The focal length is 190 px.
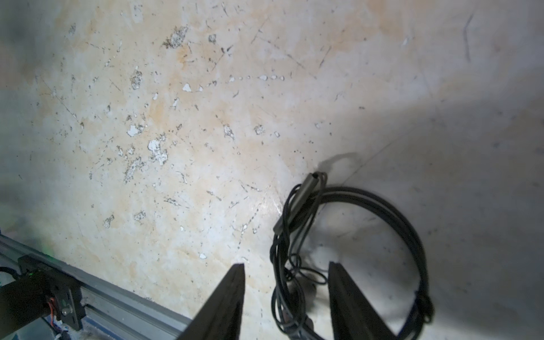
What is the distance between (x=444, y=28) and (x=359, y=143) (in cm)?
5.2

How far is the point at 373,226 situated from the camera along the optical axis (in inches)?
3.87

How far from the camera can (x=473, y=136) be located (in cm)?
7.8

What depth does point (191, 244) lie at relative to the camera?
158mm

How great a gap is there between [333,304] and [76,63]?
11.14 inches

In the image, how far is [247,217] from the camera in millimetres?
130

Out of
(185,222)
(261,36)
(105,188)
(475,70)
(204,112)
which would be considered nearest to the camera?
(475,70)

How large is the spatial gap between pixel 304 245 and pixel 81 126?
253 millimetres

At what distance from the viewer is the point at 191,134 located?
5.43 inches

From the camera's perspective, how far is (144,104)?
0.15 m

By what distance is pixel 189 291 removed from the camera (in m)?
0.17

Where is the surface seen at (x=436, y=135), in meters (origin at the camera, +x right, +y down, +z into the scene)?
(0.067, -0.012, 0.082)

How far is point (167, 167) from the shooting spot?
15.4cm

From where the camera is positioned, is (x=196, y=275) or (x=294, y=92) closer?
(x=294, y=92)

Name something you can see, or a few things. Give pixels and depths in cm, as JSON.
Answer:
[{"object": "black earphone coil", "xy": [297, 203], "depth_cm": 10.3}, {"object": "marbled tabletop", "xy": [176, 117], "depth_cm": 14.1}]

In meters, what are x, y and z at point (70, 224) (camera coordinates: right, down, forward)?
(-0.277, 0.073, 0.250)

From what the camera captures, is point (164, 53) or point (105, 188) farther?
point (105, 188)

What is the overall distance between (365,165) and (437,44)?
0.176 ft
